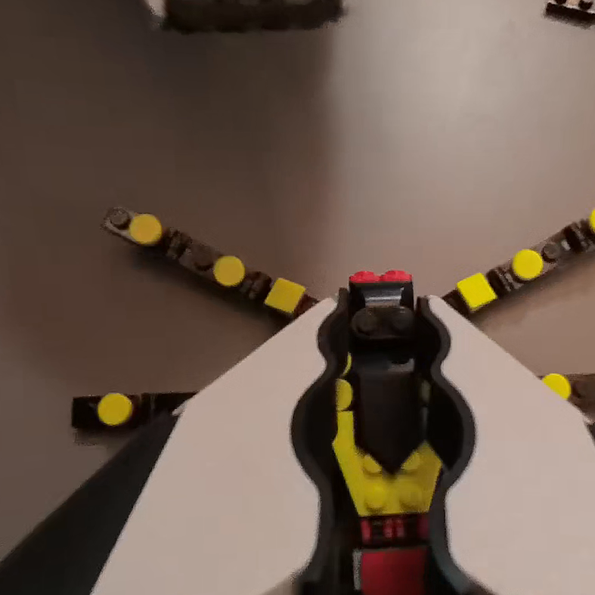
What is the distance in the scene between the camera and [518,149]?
182mm

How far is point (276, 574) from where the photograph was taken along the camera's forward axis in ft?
0.22

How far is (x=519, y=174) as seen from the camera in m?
0.18

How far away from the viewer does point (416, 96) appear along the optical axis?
19.2 cm
